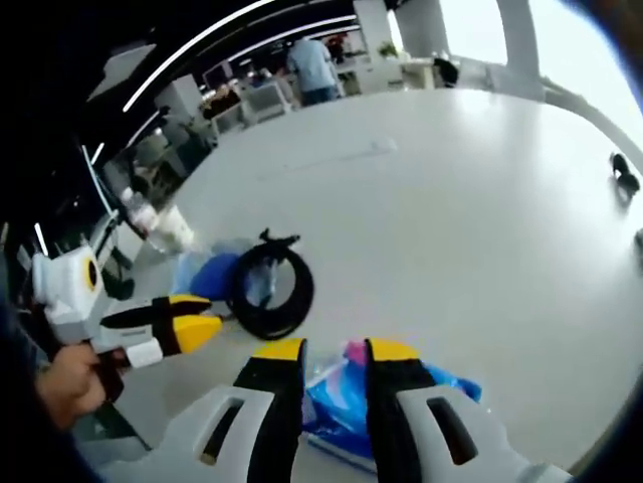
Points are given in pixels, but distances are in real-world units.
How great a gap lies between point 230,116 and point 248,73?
163.0cm

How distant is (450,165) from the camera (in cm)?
30.3

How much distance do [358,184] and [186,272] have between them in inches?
12.66

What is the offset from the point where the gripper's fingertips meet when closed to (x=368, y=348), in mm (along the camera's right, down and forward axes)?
(7, -5, -34)

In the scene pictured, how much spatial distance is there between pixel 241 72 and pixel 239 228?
4.08 meters

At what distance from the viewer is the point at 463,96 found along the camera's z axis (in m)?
0.57

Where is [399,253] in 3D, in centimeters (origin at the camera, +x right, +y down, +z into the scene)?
(7.6, 0.9, 22.9)

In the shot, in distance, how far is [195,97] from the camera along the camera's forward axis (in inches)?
132.58

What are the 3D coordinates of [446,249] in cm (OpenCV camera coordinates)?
(12.9, 0.4, 21.4)

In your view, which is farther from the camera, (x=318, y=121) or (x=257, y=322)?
(x=318, y=121)

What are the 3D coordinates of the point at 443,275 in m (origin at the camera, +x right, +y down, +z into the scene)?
(0.116, 0.031, 0.196)

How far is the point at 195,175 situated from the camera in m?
0.67

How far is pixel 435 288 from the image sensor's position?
191 millimetres

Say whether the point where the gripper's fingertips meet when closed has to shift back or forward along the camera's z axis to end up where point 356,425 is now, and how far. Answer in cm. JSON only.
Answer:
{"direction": "back", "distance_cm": 1.9}

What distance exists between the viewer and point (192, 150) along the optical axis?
2.70 m

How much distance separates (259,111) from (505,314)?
8.214 feet

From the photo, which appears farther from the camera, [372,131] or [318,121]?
[318,121]

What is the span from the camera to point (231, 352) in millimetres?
201

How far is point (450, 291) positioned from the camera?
184mm

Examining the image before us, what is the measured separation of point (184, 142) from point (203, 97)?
2367 mm

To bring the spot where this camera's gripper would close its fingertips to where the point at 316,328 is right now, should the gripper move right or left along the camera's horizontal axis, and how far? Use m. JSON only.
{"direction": "left", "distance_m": 0.026}

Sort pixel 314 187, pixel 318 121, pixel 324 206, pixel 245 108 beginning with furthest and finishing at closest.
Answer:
pixel 245 108, pixel 318 121, pixel 314 187, pixel 324 206

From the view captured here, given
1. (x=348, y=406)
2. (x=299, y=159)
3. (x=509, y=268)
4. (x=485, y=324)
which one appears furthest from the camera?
(x=299, y=159)

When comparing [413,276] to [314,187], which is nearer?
[413,276]

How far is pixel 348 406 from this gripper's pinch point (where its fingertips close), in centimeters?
6.1

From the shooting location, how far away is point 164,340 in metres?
0.12

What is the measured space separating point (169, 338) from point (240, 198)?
0.34 meters
